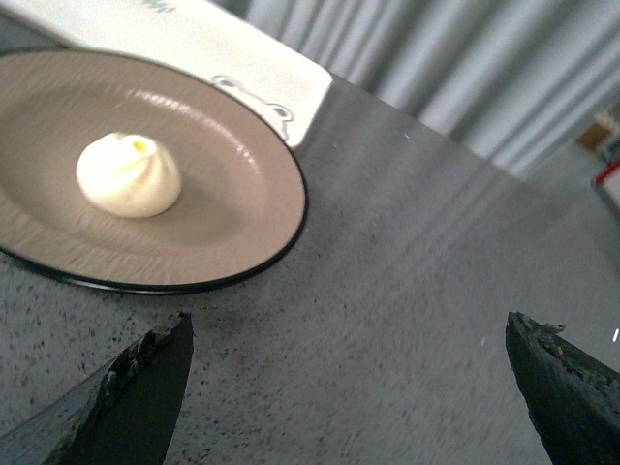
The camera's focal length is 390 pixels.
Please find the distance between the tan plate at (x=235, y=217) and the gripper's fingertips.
I estimate 181 mm.
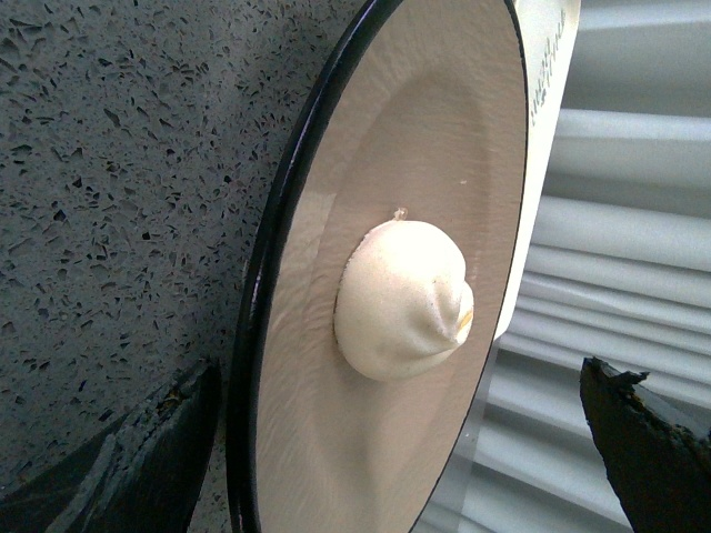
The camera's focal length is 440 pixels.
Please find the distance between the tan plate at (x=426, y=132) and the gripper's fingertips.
I estimate 108 mm.
